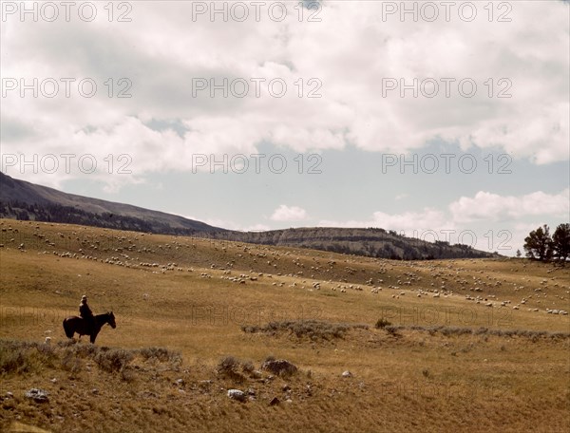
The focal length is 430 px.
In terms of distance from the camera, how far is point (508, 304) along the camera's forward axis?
6662 cm

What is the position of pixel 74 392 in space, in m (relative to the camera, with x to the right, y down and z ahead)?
(-8.48, 7.10, 17.48)

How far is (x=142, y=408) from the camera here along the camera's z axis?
58.6ft

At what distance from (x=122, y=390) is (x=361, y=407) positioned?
1182cm

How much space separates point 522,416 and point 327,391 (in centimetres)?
1111

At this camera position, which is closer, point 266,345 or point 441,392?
point 441,392

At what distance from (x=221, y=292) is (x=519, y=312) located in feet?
130

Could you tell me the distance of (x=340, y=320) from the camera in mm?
46812

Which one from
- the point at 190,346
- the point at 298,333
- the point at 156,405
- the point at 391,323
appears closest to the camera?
the point at 156,405

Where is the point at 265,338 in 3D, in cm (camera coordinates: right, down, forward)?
(-162, 1015, 3609)

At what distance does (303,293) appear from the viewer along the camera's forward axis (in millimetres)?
58438

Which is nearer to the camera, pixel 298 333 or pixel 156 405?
pixel 156 405

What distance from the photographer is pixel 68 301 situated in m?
44.1

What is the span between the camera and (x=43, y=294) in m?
44.1

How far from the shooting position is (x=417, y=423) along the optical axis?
72.5 feet

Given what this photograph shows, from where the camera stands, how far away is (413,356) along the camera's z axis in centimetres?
3319

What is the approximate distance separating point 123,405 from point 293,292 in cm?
4128

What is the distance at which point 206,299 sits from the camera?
50.6 meters

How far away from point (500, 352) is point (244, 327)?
2148 centimetres

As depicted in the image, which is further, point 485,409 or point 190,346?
point 190,346

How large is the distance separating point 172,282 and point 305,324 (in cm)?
2395

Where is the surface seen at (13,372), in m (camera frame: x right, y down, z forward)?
(-11.08, 6.38, 17.73)

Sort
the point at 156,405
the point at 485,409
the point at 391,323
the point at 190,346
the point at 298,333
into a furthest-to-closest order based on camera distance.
the point at 391,323 → the point at 298,333 → the point at 190,346 → the point at 485,409 → the point at 156,405
